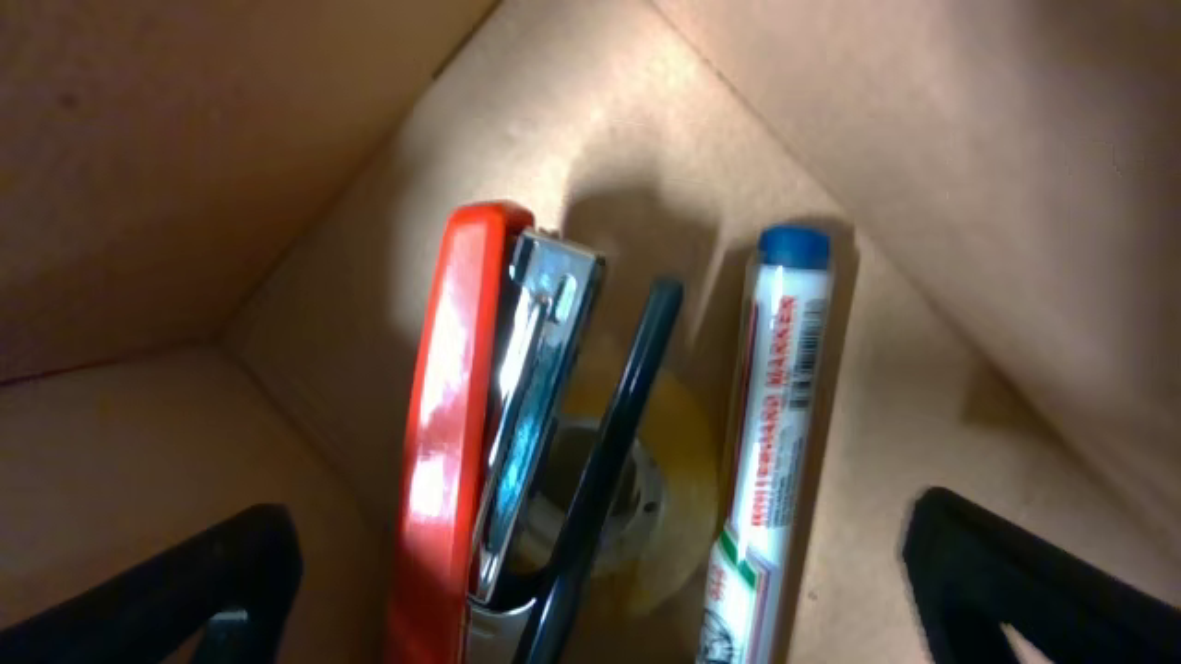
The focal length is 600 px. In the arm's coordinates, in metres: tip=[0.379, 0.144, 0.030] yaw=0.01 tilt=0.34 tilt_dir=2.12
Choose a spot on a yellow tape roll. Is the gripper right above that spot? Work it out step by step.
Yellow tape roll: at (646, 572)
Spot straight below the gripper: (588, 536)
Offset right in the image ≈ 0.008 m
Offset up in the image ≈ -0.020 m
Image right, in the arm's axes = (cos(yaw), sin(yaw)) = (cos(0.01), sin(0.01)) = (1.000, 0.010)
Image up, in the arm's axes = (-sin(yaw), cos(yaw)) = (-0.010, 1.000)
Move = offset right * image right + offset up * image up = 0.008 * (1.000, 0.010) + (-0.020) * (-0.010, 1.000) = (0.008, -0.020) m
Target = tip + move = (0.379, 0.144) + (0.008, -0.020) = (0.387, 0.124) m
Length of the move = sqrt(0.008^2 + (-0.020)^2) = 0.022 m
Lined up (within 0.02 m)? 0.022 >= 0.02, so no
